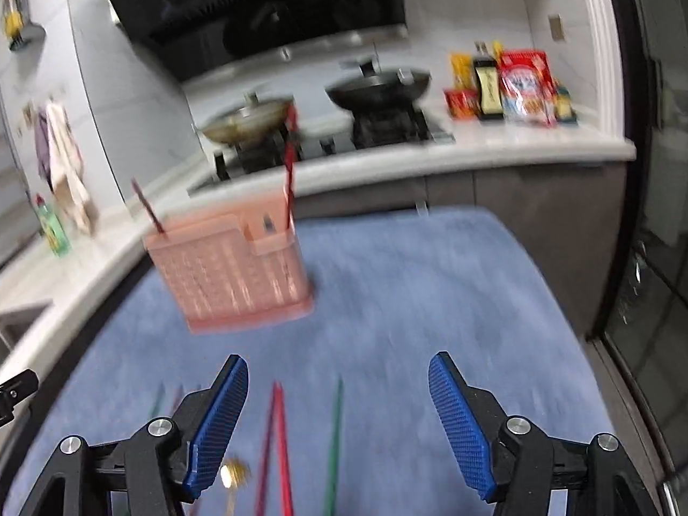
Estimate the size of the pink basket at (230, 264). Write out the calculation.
Actual span ≈ 16.0 cm
Edge pixels: (212, 208), (243, 326)
Apparent span = √((243 − 212)² + (326 − 208)²) = 122 px
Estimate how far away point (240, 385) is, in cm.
10.4
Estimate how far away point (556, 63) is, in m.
0.824
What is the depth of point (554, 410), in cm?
23.5
